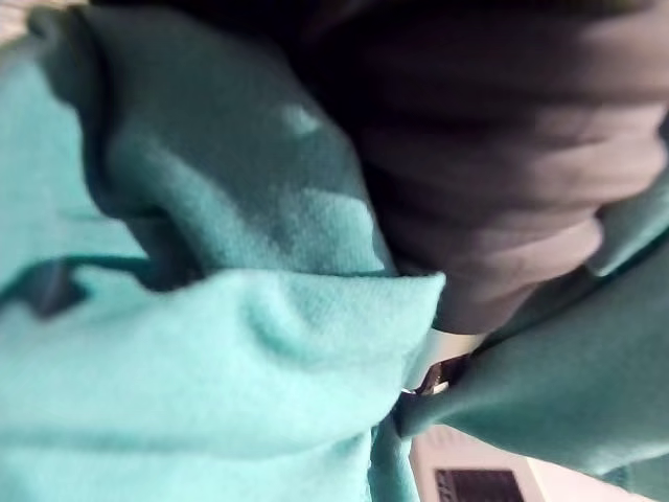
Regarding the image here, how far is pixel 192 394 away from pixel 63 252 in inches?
1.38

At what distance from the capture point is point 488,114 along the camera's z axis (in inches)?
2.16

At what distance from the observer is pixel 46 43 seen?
5.6cm

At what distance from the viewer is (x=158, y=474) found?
0.198 ft

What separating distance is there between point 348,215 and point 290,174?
0.014 m

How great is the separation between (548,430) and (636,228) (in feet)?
0.216

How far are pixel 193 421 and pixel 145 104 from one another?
2.47 inches

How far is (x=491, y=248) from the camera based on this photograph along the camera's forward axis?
0.070 meters

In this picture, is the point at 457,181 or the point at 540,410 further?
the point at 540,410

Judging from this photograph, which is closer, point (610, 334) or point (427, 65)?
point (427, 65)

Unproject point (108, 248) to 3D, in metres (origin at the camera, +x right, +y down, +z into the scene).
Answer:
(-0.046, -0.003, 0.062)

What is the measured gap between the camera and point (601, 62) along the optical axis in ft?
0.138

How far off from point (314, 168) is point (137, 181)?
1.41 inches

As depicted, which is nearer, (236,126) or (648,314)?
(236,126)

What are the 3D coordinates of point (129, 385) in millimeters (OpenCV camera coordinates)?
(-37, 21, 55)

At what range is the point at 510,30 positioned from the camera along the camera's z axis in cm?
4.2

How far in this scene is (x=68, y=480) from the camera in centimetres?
5.1

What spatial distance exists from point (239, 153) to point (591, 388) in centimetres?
10.7

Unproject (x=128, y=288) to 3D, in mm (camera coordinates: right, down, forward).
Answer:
(-41, 5, 60)

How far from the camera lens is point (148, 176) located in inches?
2.49

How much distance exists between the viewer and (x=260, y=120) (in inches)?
2.42
